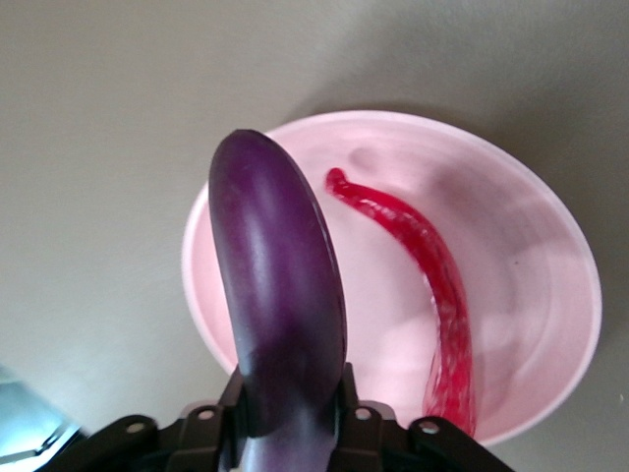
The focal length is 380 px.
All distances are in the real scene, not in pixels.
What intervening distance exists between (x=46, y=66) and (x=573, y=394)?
0.34m

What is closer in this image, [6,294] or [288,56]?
[288,56]

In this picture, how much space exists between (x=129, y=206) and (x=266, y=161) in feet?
0.52

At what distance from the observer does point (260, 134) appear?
11.4 centimetres

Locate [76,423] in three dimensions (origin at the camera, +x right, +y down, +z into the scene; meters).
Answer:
(-0.214, 0.162, 0.334)

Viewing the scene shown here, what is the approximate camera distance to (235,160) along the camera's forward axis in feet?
0.36

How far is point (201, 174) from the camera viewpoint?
0.678ft

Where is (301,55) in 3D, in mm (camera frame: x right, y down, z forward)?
(-7, -80, 165)

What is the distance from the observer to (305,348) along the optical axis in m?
0.12

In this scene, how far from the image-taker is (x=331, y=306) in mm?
119

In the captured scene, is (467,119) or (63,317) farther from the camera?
(63,317)

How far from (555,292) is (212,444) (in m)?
0.15

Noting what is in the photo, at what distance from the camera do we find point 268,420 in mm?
123

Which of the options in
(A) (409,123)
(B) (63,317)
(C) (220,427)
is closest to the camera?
(C) (220,427)

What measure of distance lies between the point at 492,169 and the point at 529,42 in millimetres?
47

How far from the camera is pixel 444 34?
0.480 feet

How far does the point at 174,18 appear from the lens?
0.564 feet

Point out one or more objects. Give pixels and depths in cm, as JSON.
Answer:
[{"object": "plate", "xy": [531, 256], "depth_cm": 16.3}, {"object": "long slim glossy purple eggplant", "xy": [278, 295], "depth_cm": 11.0}]
